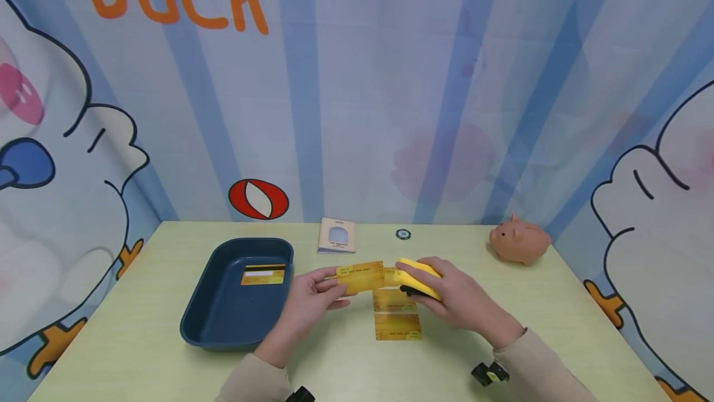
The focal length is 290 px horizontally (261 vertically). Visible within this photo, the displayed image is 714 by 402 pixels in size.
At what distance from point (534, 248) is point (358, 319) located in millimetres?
427

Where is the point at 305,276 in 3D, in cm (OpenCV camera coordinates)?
(-8.5, 13.4, 46.6)

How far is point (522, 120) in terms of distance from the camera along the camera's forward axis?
605mm

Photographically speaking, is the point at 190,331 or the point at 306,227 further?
the point at 306,227

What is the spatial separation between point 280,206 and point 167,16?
435 millimetres

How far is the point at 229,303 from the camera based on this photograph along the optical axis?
1.834 feet

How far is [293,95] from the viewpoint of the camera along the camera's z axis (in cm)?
53.1

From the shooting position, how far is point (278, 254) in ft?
2.067

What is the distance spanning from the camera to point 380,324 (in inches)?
21.59

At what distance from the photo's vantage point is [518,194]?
728 mm

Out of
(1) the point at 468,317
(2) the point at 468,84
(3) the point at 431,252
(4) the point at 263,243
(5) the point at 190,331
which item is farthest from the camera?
(3) the point at 431,252

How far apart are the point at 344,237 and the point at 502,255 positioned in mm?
376

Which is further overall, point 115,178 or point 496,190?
point 496,190

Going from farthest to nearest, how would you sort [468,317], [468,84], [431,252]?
[431,252]
[468,84]
[468,317]

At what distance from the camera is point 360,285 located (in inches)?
19.55

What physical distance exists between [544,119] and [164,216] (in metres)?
0.912

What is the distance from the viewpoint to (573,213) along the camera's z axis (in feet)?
2.207

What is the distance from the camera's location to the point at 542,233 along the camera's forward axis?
0.646 meters

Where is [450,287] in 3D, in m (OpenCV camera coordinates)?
(0.139, 0.144, 0.434)

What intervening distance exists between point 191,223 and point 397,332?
1.807 feet

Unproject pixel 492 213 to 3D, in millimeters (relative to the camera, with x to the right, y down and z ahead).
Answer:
(356, 37, 765)

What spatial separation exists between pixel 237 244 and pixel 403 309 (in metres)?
0.375

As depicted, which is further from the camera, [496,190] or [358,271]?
[496,190]
